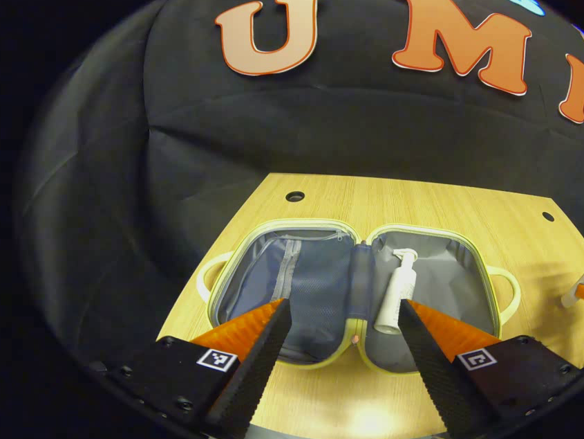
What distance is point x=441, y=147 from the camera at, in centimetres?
Approx. 49.6 centimetres.

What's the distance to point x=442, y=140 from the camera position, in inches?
Approx. 18.7 inches.

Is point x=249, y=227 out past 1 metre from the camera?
No.

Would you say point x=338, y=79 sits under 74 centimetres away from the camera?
Yes.

